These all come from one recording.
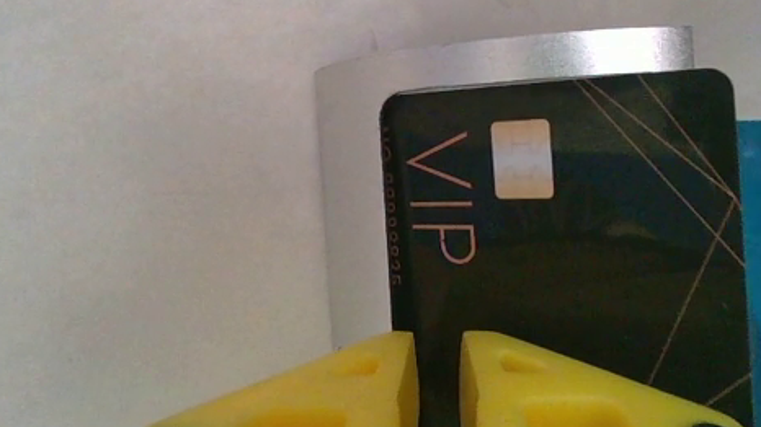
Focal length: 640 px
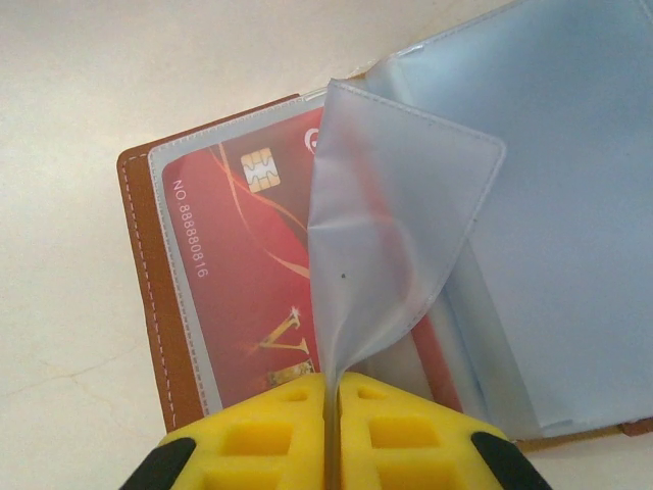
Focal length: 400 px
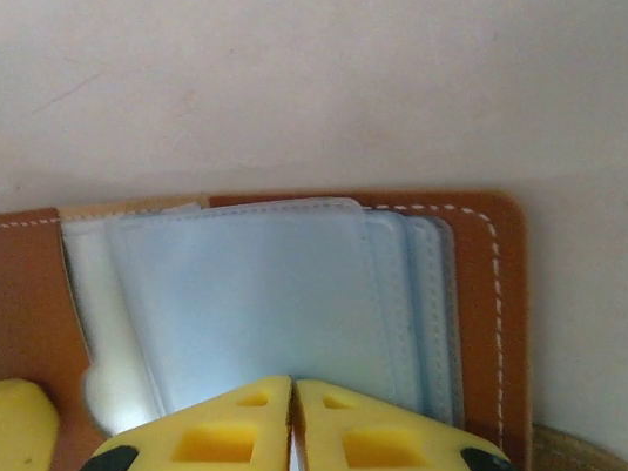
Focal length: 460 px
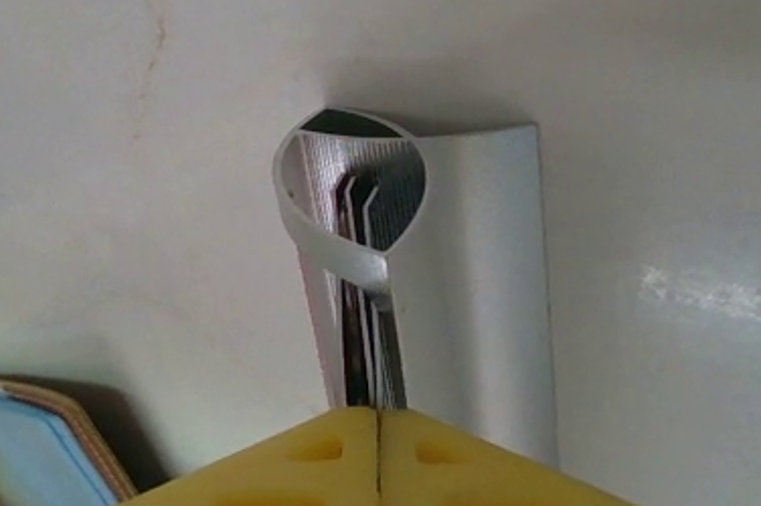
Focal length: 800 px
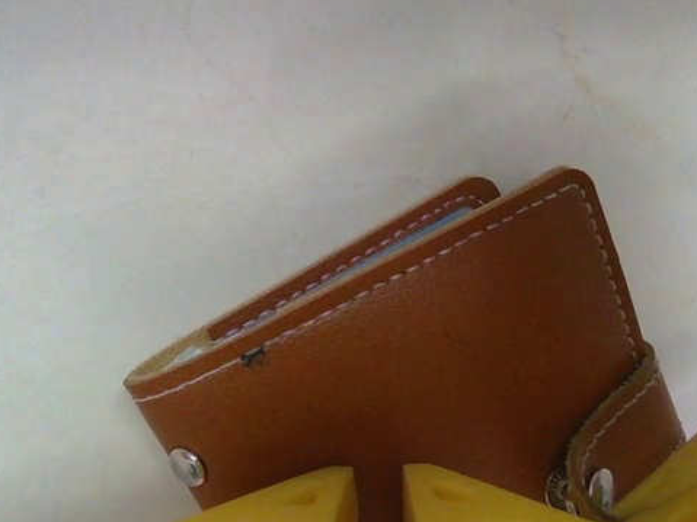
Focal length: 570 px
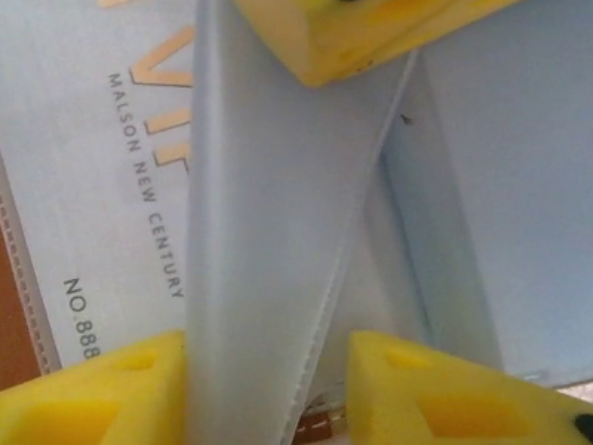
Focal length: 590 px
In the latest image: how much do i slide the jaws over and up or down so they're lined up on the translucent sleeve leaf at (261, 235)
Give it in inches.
0.1 in to the left and 0.8 in up
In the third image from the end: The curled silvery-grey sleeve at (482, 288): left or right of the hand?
Right
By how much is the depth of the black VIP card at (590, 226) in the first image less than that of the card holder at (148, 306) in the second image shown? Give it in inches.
1.1 in
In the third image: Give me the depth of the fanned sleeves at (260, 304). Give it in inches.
3.5 in
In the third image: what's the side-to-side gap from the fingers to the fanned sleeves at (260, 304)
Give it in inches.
0.3 in to the left
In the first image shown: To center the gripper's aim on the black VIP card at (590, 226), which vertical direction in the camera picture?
Up
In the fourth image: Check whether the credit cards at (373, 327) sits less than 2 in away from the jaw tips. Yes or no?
Yes
